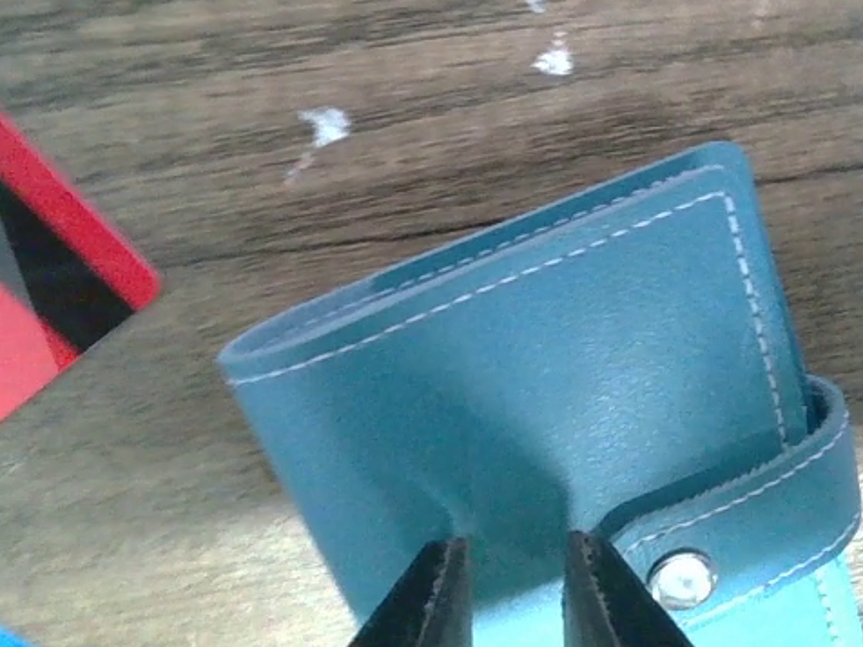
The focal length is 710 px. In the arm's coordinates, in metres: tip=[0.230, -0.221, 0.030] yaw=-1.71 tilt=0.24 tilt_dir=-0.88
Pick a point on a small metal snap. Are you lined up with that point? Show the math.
Small metal snap: at (682, 579)
Spot straight below the gripper: (516, 567)
Error right in the image: about 0.023 m
Error up in the image: about -0.002 m
Image right, in the arm's axes = (cos(yaw), sin(yaw)) = (cos(-1.71), sin(-1.71)) = (-0.139, -0.990)
Image up, in the arm's axes = (-sin(yaw), cos(yaw)) = (0.990, -0.139)
Move = error right * image right + error up * image up = 0.023 * (-0.139, -0.990) + (-0.002) * (0.990, -0.139) = (-0.005, -0.022) m
Target = tip + move = (0.230, -0.221) + (-0.005, -0.022) = (0.225, -0.243) m
Length of the move = sqrt((-0.005)^2 + (-0.022)^2) = 0.023 m
Lined up (within 0.02 m)? 0.023 >= 0.02, so no
